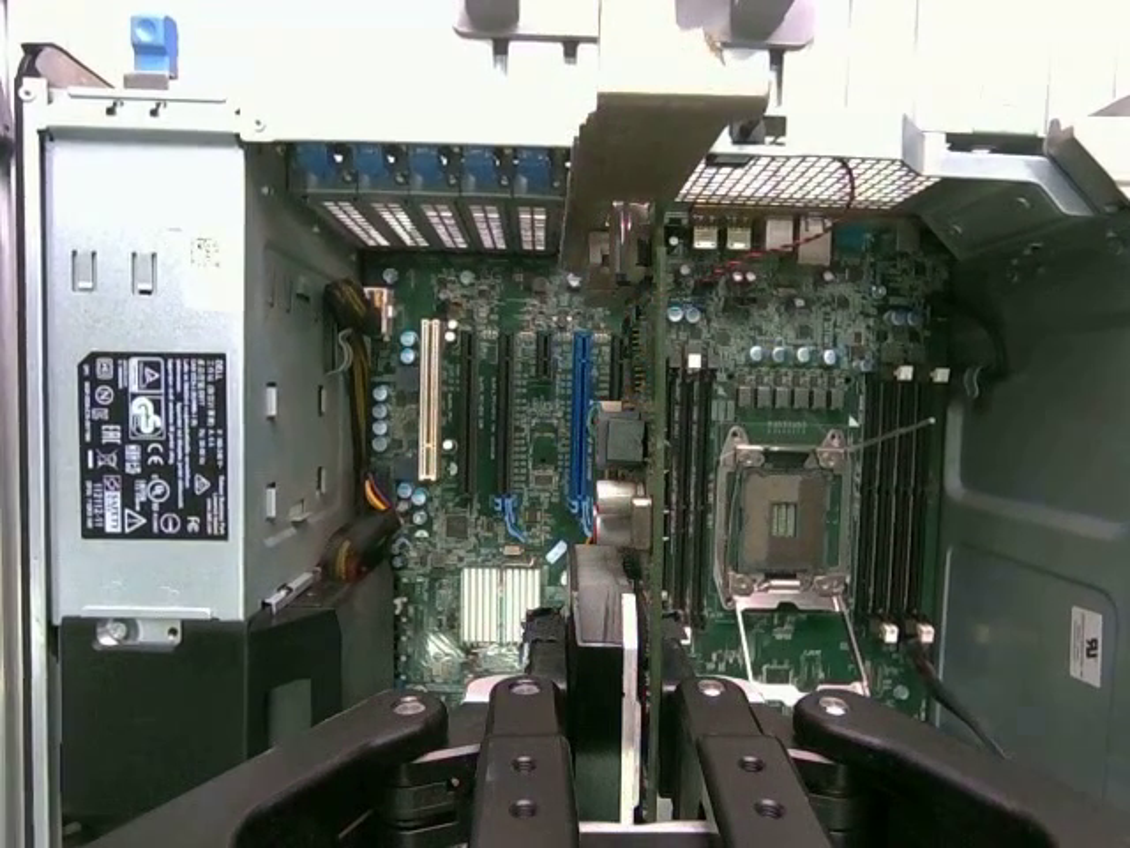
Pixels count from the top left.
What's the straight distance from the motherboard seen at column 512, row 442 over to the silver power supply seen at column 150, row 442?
Approximately 7 inches.
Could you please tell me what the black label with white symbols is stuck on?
The silver power supply
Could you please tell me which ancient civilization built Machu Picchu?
The Inca
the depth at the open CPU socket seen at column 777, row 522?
I'd estimate 15 inches.
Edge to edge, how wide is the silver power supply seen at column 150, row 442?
It's about 5 inches across.
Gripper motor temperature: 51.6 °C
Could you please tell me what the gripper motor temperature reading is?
The gripper motor temperature is 51.6 °C.
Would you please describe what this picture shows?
A black two-fingered gripper is holding an upright circuit card inside an open computer case, with a green motherboard, memory slots and a CPU socket visible below and a silver power supply on the left.
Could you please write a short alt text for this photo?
A robot gripper holds a circuit card above the motherboard of an open desktop computer.
